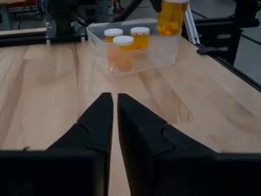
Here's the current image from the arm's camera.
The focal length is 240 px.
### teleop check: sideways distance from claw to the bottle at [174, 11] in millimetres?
right: 114

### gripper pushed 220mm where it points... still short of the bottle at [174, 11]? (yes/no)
yes

